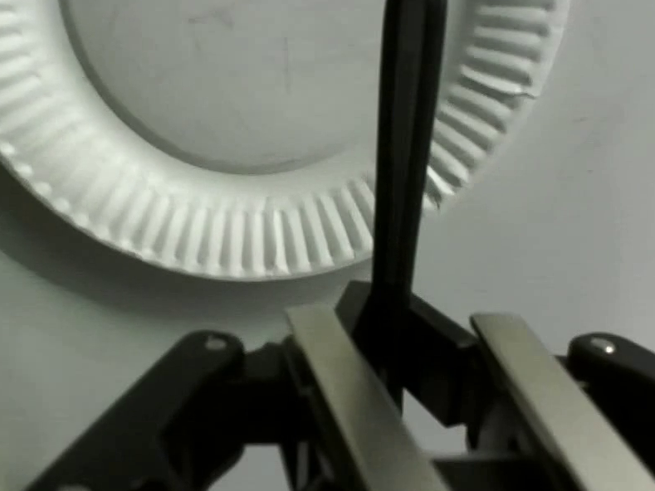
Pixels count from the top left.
Is it more than 30 cm from the camera to the spot at (x=533, y=99)? No
What's the distance from my viewpoint to the spot at (x=21, y=133)? 20.9 cm
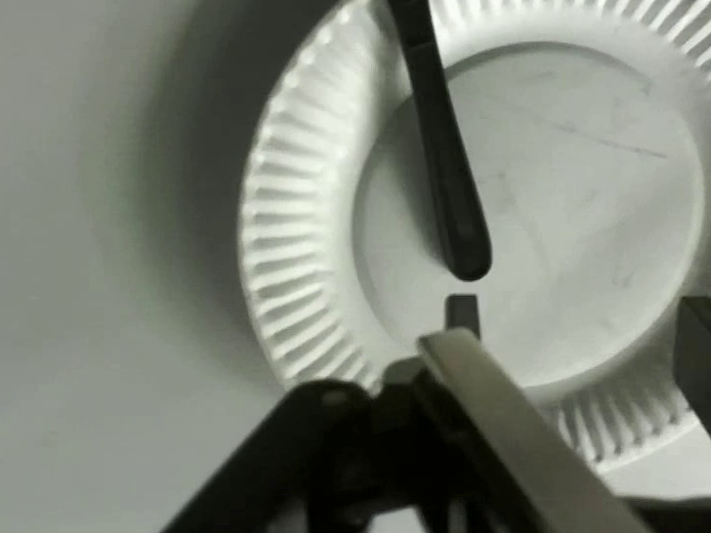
Is it more than 20 cm from the camera to the knife near (x=431, y=101)? Yes
What's the distance from my viewpoint to the spot at (x=542, y=436)? 9.6 cm
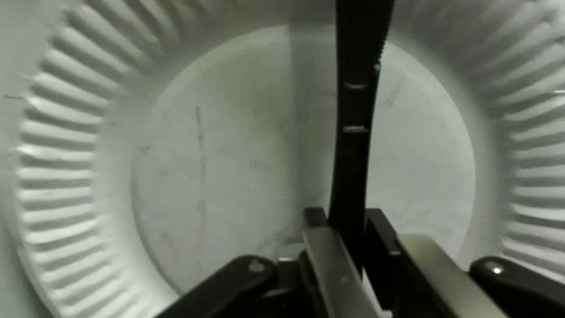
Is it more than 10 cm from the camera to the white plate near (x=58, y=192)? Yes
What's the distance from my viewpoint to the black knife near (x=363, y=37)? 12.3 cm
